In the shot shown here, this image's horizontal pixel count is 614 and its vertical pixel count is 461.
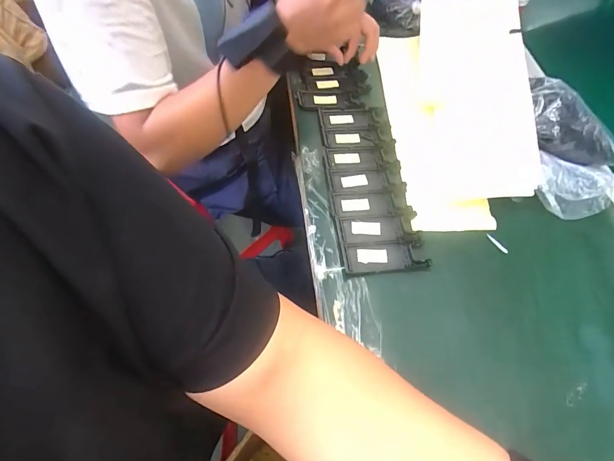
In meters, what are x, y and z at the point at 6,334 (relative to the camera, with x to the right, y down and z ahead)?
(-0.140, 0.049, 0.168)

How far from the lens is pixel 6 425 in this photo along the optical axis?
16.8 cm

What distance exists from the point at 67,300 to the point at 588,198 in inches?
21.65

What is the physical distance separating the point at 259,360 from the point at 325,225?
205 mm

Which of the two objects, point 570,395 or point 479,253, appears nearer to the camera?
point 570,395

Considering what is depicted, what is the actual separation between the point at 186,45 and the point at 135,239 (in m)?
0.397

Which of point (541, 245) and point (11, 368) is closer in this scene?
point (11, 368)

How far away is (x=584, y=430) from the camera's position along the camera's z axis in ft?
1.156

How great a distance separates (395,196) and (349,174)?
0.228 feet

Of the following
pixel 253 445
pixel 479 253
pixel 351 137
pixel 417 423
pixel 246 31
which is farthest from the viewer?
pixel 253 445

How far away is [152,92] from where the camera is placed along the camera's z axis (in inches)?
16.23

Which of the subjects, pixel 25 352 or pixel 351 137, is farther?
pixel 351 137

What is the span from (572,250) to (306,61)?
0.387 meters

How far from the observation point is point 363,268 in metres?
0.428

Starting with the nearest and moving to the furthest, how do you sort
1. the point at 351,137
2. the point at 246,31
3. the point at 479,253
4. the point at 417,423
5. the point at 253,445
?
the point at 417,423 → the point at 246,31 → the point at 479,253 → the point at 351,137 → the point at 253,445

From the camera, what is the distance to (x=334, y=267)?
16.68 inches

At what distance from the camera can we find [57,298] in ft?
0.603

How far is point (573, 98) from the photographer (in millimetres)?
479

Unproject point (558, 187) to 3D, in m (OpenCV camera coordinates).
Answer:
(0.316, -0.054, 0.452)

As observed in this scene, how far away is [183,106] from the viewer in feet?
1.382

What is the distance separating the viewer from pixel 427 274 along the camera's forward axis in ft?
1.396

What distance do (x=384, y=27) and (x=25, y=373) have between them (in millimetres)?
772

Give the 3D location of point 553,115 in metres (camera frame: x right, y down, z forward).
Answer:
(0.329, -0.154, 0.481)
